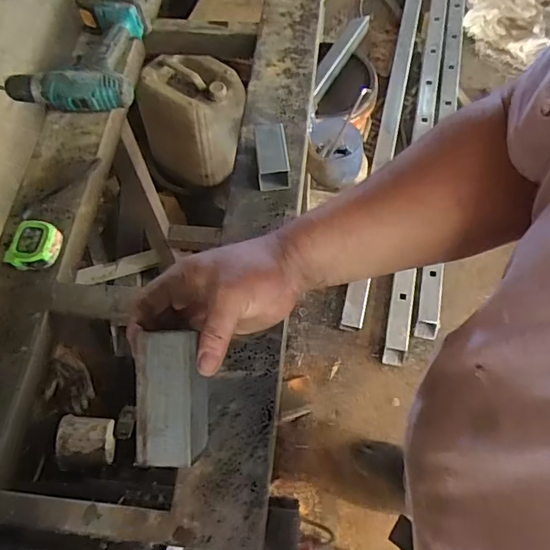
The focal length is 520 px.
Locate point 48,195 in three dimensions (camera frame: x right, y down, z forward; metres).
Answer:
(-0.307, -0.107, 0.698)

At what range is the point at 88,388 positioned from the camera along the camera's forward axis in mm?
1402

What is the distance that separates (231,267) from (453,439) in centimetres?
20.3

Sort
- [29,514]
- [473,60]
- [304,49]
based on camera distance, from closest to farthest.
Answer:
1. [29,514]
2. [304,49]
3. [473,60]

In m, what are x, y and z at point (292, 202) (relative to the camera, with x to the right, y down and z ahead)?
(0.024, -0.096, 0.692)

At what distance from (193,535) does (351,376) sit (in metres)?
0.935

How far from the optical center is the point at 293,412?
1305 mm

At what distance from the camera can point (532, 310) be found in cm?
27.3

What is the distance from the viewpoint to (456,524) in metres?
0.339

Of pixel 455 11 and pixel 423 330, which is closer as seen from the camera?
pixel 423 330

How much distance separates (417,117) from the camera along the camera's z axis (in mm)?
1768

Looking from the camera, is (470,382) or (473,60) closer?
(470,382)

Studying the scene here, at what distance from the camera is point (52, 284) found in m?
0.642

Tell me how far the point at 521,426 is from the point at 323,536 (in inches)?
40.88

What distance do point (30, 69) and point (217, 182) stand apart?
0.610m

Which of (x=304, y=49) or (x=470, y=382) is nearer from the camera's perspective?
(x=470, y=382)

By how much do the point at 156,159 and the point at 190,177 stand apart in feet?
0.389

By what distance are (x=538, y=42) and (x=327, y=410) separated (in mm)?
1563

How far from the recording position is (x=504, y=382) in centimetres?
30.0

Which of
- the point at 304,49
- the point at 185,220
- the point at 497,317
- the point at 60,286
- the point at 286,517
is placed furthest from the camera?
the point at 185,220

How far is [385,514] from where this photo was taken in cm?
126.3

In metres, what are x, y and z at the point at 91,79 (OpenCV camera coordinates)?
(-0.257, -0.274, 0.723)

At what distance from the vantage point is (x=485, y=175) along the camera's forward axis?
1.323 feet
